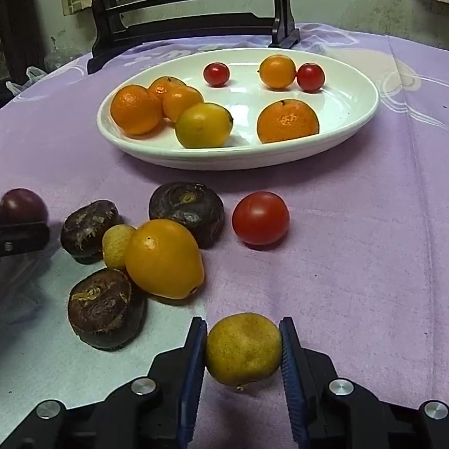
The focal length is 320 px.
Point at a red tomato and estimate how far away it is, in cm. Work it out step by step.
Location: (259, 217)
Edges: (237, 236), (286, 204)
Apparent size = sqrt((286 - 237)^2 + (236 - 204)^2) = 59 px
True size: about 3.1 cm
Distance = focal length * true size / apparent size = 320 * 3.1 / 59 = 16.8 cm
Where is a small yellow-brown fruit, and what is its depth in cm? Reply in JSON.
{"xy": [244, 349], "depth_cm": 10.1}
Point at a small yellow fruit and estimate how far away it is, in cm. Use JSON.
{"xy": [117, 246], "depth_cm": 16.1}
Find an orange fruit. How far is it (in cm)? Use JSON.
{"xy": [164, 258], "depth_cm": 14.0}
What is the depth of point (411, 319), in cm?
14.0
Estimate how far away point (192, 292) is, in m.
0.157
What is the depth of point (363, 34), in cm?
42.8
